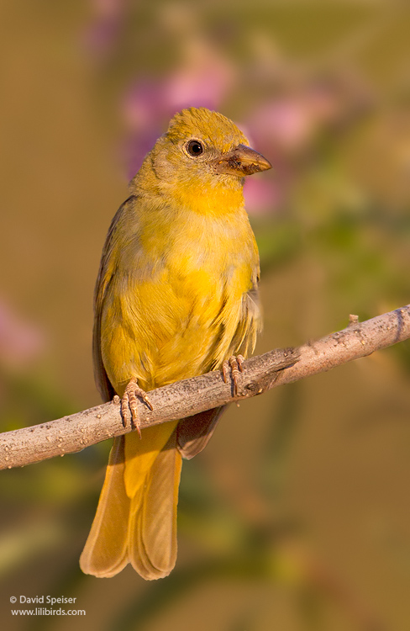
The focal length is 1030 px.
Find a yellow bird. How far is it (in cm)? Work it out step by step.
Position in the image: (170, 323)
Opposite edges: (117, 572), (207, 111)
Span in the image = √((207 - 117)² + (572 - 111)²) = 470 px
Real span ≈ 16.2 cm
Depth = focal length · real span / span in the image = 1030 · 16.2 / 470 = 35.5 cm
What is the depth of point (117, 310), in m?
0.357
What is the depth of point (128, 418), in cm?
30.8
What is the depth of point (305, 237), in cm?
31.3
